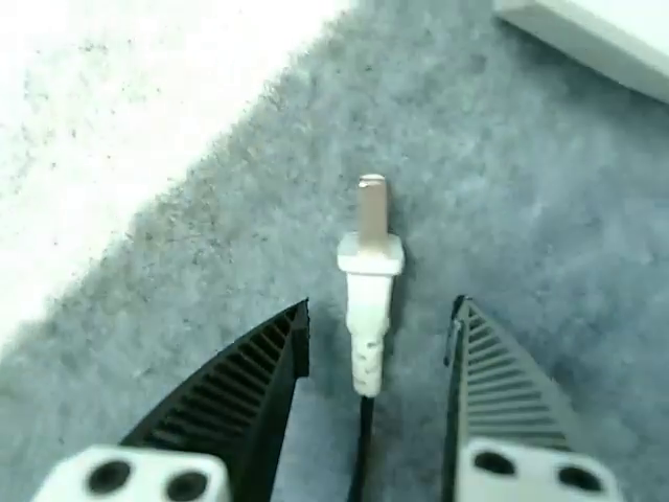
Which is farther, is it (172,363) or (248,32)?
(172,363)

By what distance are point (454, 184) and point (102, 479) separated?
0.304 ft

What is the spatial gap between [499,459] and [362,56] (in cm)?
8.9

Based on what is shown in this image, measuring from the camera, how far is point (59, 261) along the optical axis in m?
0.13

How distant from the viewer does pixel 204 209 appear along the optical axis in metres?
0.12

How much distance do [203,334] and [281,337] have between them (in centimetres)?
3.1

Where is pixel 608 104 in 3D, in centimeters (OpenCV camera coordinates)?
(6.2, -3.3, 10.7)

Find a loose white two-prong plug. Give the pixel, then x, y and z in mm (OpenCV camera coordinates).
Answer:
(369, 274), at (8, 6, 113)

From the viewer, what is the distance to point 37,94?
0.406 ft

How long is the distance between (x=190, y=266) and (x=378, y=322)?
0.175 feet

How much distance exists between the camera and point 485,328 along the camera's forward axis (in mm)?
109

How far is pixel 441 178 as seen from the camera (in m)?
0.12

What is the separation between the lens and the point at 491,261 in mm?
118

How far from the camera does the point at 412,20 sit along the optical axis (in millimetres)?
108

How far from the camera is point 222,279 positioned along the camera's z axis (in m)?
0.13

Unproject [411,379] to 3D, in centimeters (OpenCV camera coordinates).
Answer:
(2.1, 3.5, 12.8)
